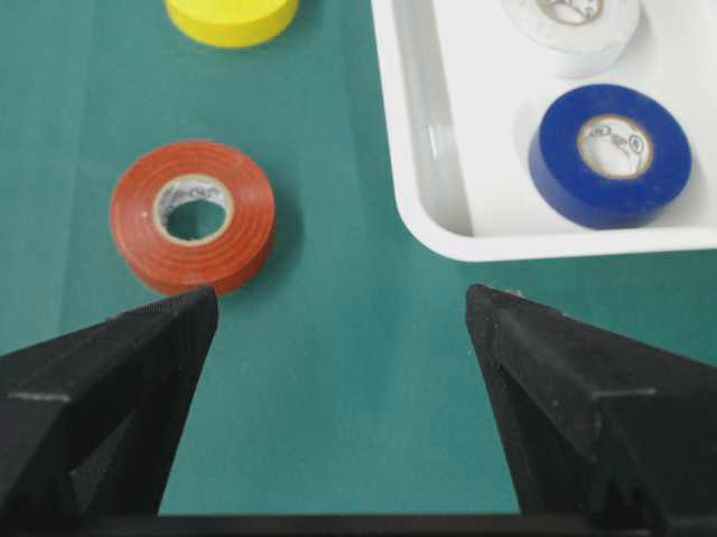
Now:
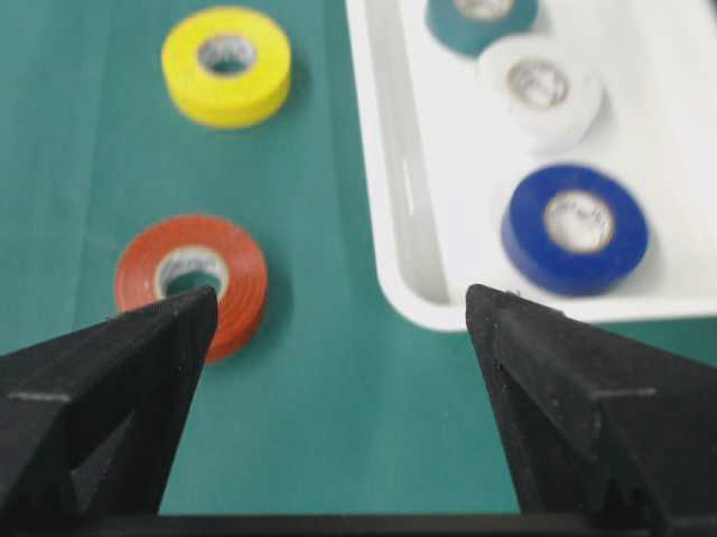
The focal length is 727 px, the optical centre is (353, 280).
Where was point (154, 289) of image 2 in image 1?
[153, 218]
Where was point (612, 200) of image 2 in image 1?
[650, 124]
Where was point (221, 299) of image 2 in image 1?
[225, 231]
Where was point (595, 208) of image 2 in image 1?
[632, 134]
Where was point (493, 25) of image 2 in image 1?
out of view
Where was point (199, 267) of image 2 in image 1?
[202, 196]
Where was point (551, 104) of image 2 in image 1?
[584, 22]
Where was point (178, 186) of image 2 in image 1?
[178, 110]
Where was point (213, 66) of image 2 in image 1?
out of view
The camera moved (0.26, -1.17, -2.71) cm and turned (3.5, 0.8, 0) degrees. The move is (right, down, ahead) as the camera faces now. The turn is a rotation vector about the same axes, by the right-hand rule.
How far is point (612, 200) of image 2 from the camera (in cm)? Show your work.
Same point in image 1: (650, 124)
Lens distortion: small
With the camera's turn undone = (650, 124) rotated by (-3.5, -0.8, 0) degrees = (635, 171)
Shift in y = 171 − 200 = -29 px
Pixels from centre = 171 − 280 = -109 px
Depth = (focal length × move down − pixels from centre × move ahead) / shift = (727 × (-1.17) − (-109) × (-2.71)) / (-29) = (-850.59 − 295.39) / (-29) = -1145.98 / (-29) = 39.5 cm
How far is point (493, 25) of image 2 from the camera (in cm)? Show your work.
Same point in image 1: out of view, so can't triangulate
Estimated depth ≈ 44.1 cm
